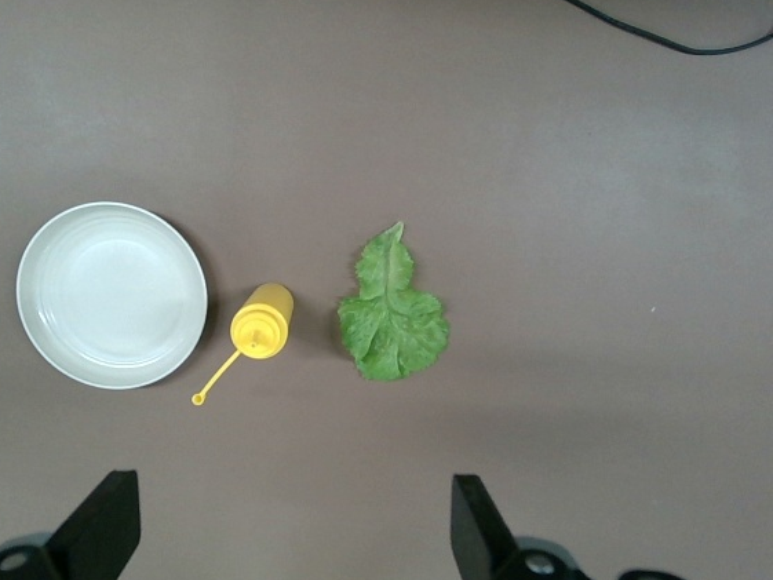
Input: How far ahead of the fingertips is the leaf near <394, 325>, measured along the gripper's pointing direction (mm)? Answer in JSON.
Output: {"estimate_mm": 411}
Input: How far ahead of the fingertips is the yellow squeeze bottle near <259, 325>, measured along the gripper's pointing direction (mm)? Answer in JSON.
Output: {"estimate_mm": 274}
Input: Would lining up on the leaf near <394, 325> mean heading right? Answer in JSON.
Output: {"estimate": true}
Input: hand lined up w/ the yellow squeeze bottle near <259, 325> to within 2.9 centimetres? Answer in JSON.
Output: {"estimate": false}
